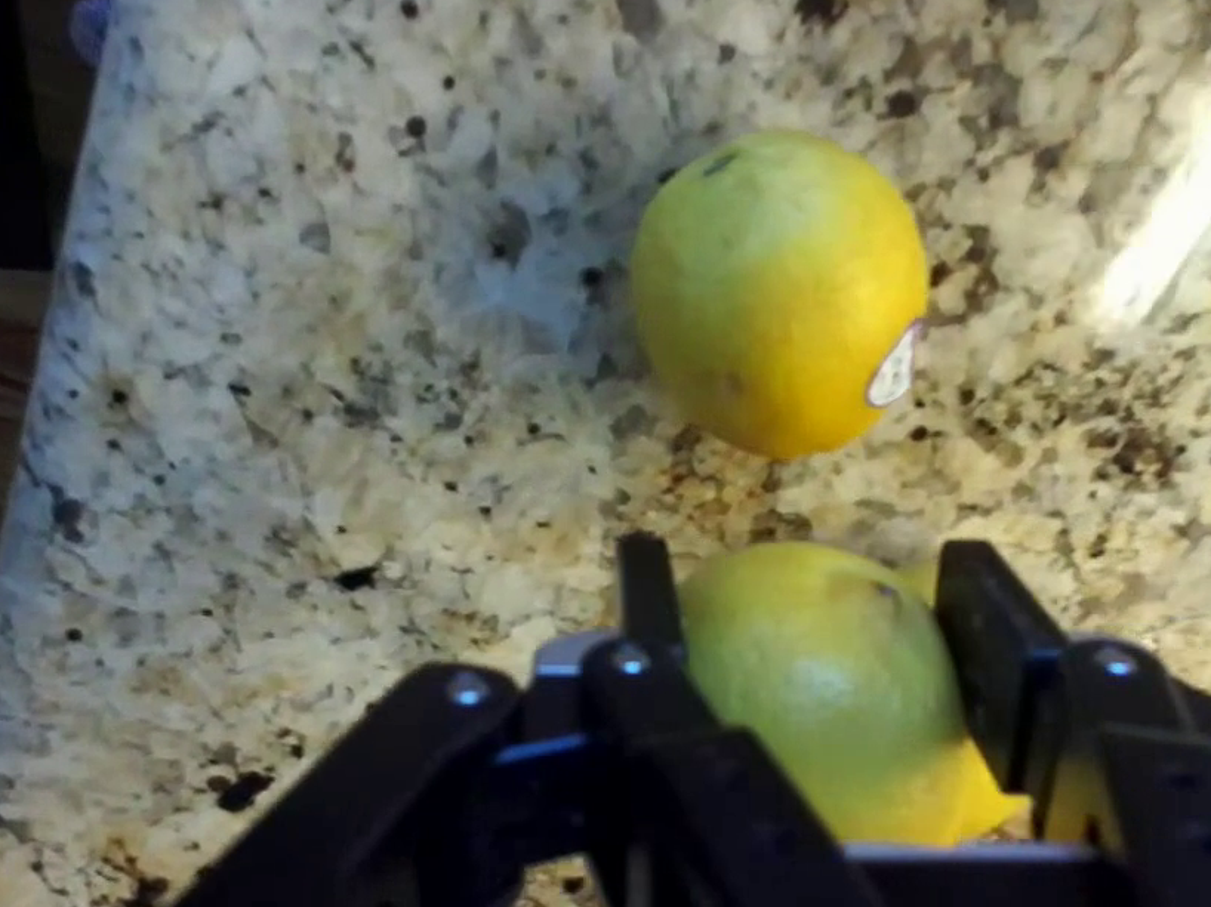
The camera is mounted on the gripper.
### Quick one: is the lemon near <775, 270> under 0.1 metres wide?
Yes

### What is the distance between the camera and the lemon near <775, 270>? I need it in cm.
About 19.2 centimetres

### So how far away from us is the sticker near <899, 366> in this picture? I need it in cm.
About 20.9 centimetres

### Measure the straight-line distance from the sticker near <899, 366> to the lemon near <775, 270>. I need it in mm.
About 35 millimetres

